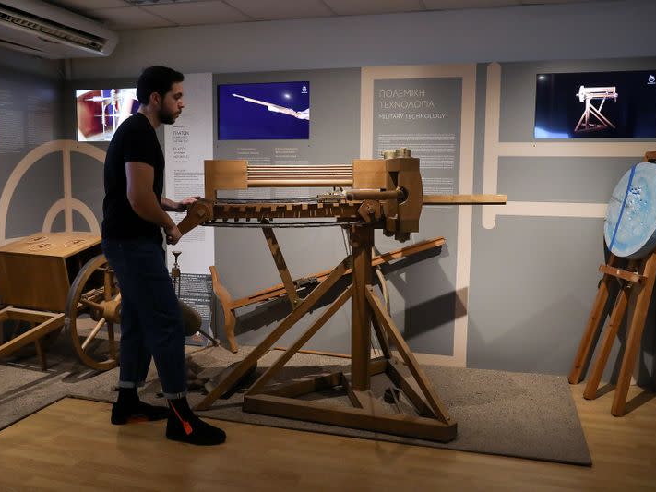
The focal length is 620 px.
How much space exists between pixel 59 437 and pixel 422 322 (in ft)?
8.20

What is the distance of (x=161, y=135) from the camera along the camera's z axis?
4997 mm

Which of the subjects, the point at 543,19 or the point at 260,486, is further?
the point at 543,19

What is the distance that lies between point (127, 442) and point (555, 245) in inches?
117

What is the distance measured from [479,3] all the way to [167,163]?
8.72ft

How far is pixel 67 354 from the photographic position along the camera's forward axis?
183 inches

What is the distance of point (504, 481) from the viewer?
282 cm

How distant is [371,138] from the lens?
4.50 metres

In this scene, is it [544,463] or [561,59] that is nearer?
[544,463]

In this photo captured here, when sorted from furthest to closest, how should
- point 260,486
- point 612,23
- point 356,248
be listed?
point 612,23
point 356,248
point 260,486

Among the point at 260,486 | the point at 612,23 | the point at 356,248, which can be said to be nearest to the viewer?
the point at 260,486

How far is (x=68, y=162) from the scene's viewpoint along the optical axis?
5337 millimetres

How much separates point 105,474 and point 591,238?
329 centimetres

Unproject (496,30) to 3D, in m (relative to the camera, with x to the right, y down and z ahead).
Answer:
(1.17, -1.49, 4.28)

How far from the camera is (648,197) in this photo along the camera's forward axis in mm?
3604

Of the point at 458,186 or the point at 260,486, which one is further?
the point at 458,186

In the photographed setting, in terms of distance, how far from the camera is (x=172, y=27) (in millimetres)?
5001

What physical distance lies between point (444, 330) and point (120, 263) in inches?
93.8

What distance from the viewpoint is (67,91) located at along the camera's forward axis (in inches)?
209

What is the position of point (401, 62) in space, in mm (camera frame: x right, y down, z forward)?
(535, -1330, 4486)

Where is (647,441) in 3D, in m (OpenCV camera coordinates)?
(1.68, 1.03, 3.26)

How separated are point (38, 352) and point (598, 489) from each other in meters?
3.55

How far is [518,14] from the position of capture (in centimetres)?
422
